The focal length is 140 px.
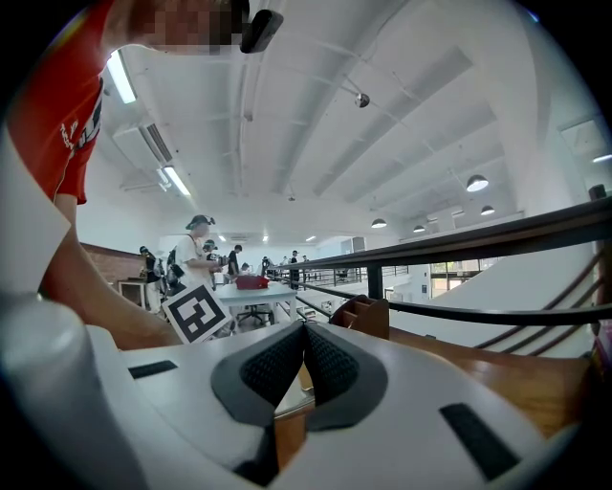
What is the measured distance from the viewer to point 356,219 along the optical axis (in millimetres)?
5950

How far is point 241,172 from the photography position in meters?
3.196

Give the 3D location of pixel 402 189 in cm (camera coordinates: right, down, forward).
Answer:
(364.0, -213.8, 470.6)

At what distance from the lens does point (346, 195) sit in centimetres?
542.8

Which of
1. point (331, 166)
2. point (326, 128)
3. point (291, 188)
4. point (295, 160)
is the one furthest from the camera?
point (291, 188)

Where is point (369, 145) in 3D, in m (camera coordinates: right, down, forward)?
(1.517, -2.410, 2.899)

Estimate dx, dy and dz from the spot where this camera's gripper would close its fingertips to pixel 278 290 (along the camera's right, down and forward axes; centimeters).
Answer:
(-27.0, 39.0, 128.3)

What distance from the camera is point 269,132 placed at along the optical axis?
2471 mm

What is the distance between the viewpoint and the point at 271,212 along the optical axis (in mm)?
4802

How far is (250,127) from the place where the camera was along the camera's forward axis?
2241 mm

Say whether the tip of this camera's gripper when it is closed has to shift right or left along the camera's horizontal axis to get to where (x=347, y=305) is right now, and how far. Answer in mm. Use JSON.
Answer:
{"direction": "right", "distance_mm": 130}

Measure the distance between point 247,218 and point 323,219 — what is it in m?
2.777

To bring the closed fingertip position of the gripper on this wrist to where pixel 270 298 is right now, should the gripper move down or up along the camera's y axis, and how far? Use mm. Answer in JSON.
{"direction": "down", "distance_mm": 386}

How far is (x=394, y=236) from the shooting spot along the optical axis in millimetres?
6733

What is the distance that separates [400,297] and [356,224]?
208.13 inches

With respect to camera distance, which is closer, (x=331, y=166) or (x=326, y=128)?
(x=326, y=128)

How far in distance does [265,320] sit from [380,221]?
4.586 metres

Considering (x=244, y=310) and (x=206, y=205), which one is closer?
(x=244, y=310)

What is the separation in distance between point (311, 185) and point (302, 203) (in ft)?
2.398

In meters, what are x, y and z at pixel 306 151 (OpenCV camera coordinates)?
(-0.001, -2.207, 3.020)

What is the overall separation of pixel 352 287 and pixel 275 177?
16.300 ft

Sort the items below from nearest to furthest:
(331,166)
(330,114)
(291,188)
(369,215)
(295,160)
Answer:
1. (330,114)
2. (295,160)
3. (331,166)
4. (291,188)
5. (369,215)

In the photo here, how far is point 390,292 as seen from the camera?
7.939 m

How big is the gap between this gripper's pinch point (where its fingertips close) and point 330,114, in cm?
338.4

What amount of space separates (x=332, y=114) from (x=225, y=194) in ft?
12.767

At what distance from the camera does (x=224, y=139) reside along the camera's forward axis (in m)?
2.328

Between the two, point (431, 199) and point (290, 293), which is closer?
point (290, 293)
